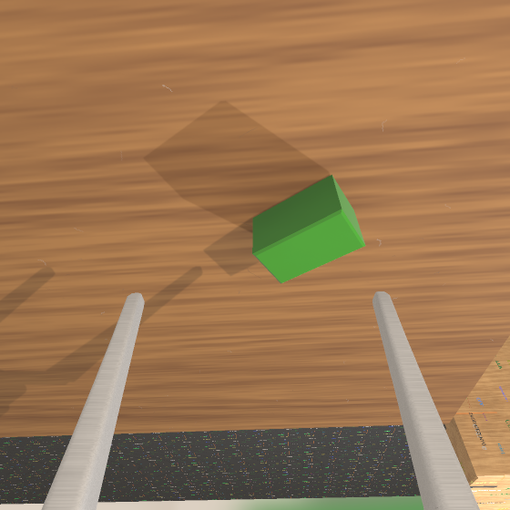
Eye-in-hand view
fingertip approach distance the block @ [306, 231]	2.1 in.
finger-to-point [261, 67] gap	4.3 in.
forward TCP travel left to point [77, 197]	3.5 in.
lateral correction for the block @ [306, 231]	Right.
